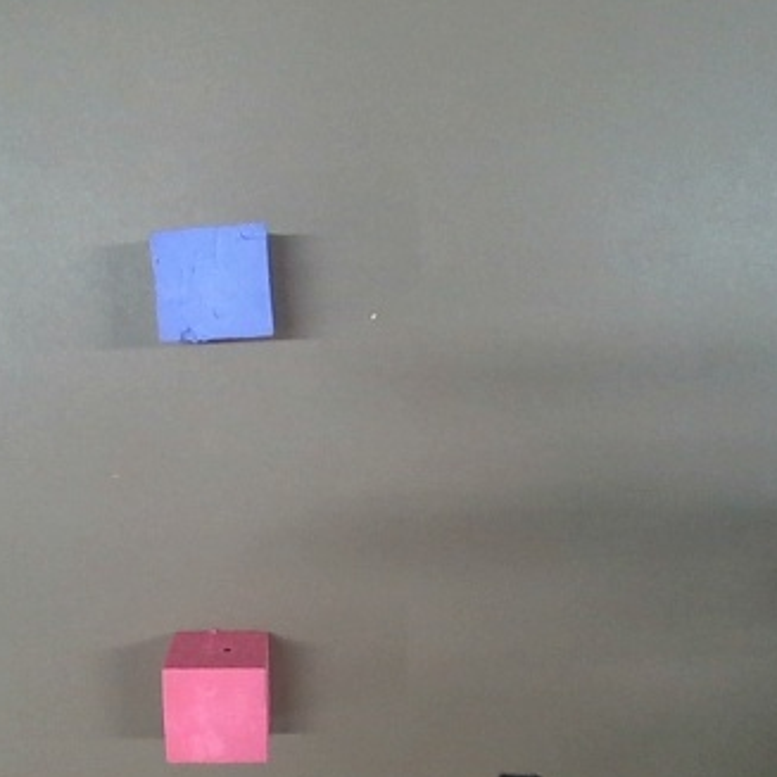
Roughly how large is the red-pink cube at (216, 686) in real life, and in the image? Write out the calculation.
Real size ~ 7.8 cm
Edges: (216, 630), (216, 761)
Apparent size = 761 - 630 = 131 px
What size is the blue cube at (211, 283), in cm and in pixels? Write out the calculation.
Real size ~ 5.9 cm
Edges: (158, 288), (269, 279)
Apparent size = sqrt((269 - 158)**2 + (288 - 279)**2) = 111 px
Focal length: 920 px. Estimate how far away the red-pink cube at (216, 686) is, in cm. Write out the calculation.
Depth = focal length * real size / apparent size = 920 * 7.8 / 131 = 54.8 cm
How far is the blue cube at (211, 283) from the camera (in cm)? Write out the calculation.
Depth = focal length * real size / apparent size = 920 * 5.9 / 111 = 48.9 cm
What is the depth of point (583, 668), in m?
0.587
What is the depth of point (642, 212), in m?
0.536
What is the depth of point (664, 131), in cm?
52.8
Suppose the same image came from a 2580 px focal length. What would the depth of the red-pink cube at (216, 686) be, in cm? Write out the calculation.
Depth = focal length * real size / apparent size = 2580 * 7.8 / 131 = 153.6 cm
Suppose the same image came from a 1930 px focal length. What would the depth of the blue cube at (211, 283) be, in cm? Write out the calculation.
Depth = focal length * real size / apparent size = 1930 * 5.9 / 111 = 102.6 cm
